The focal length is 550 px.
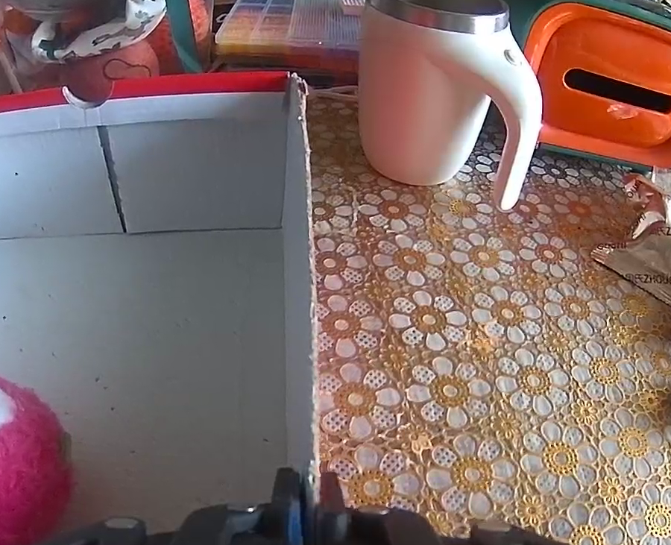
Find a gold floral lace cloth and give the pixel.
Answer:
(508, 323)

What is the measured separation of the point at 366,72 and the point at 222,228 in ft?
0.45

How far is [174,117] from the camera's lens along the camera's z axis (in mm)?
271

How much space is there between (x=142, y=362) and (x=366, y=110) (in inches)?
8.60

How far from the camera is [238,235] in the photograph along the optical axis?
1.074ft

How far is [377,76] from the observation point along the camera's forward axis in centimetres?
33.5

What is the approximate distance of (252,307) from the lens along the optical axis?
29.4 centimetres

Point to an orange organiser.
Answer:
[620,92]

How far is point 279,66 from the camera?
0.45m

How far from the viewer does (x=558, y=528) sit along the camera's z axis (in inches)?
8.84

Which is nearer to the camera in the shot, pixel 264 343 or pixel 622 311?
pixel 264 343

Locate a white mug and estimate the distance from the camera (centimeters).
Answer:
(426, 84), 31.4 centimeters

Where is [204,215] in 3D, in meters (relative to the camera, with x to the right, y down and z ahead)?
(-0.076, -0.035, 0.320)

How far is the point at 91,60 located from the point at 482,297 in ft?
1.08

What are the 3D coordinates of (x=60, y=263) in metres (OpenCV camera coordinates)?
(-0.166, -0.010, 0.307)

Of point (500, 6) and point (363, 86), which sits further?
point (363, 86)

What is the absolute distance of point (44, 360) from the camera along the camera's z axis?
26.2 centimetres

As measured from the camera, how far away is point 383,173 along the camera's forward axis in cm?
38.3

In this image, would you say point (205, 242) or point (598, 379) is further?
point (205, 242)

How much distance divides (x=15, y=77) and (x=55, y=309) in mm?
249
